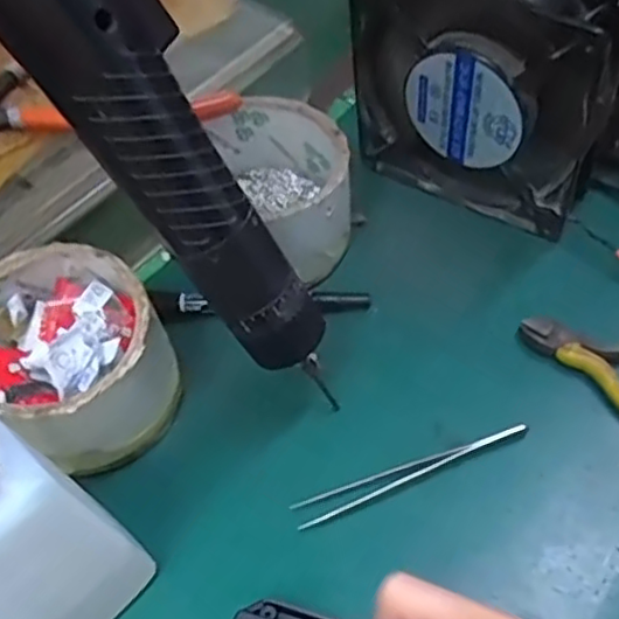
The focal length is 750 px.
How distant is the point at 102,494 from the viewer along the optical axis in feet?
1.064

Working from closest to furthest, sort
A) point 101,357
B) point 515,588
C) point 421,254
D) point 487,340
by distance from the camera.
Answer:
point 515,588 → point 101,357 → point 487,340 → point 421,254

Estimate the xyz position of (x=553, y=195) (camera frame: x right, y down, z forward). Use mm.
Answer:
(121, -56, 369)

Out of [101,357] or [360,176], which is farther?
[360,176]

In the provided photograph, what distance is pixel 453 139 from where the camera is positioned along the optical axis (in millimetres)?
374

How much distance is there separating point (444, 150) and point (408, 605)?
0.768ft

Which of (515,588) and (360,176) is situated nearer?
(515,588)

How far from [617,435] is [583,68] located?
15.6 centimetres

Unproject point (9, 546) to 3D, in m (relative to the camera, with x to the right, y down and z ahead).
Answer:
(-0.089, 0.071, 0.231)

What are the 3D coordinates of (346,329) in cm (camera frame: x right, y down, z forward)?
(1.8, 1.0, 36.3)

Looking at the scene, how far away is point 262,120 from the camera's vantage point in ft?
1.295

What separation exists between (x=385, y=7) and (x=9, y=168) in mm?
185

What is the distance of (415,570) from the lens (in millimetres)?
292

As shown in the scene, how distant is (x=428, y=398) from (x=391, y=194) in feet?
0.425

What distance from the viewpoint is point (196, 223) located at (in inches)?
10.62

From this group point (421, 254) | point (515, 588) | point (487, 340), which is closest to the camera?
point (515, 588)

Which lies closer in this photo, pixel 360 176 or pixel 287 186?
pixel 287 186

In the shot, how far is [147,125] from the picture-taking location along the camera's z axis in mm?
253

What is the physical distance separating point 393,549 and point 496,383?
3.67 inches

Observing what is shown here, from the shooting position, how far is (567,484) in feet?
1.013

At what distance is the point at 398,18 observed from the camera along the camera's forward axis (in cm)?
34.8

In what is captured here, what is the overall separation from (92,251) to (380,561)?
17.5cm

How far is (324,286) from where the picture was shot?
37.8 centimetres
